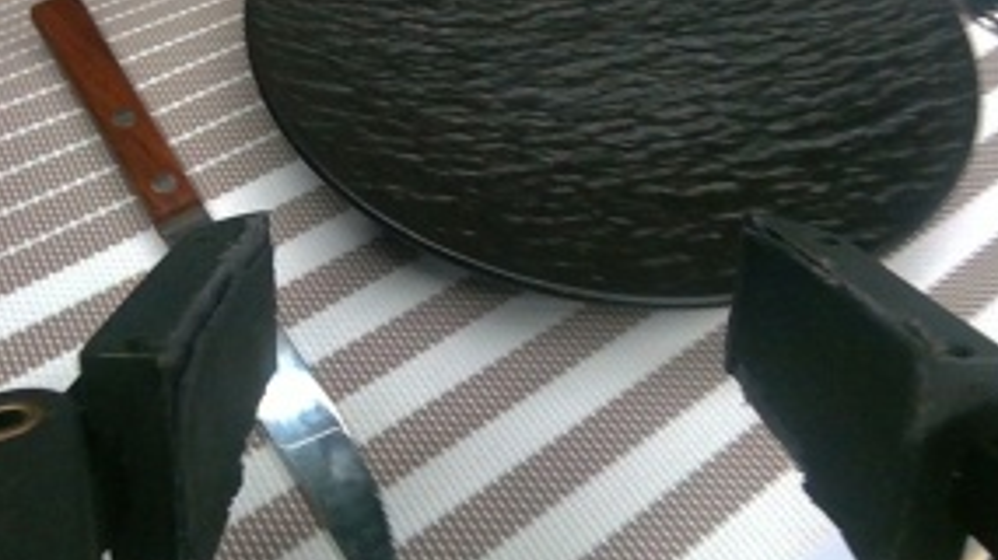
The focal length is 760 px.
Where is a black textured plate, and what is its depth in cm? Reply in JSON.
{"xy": [604, 43], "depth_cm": 23.1}
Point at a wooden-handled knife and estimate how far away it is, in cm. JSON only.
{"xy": [152, 169], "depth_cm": 20.0}
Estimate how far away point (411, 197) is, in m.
0.182
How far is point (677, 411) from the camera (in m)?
0.175
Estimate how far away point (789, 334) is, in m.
0.088
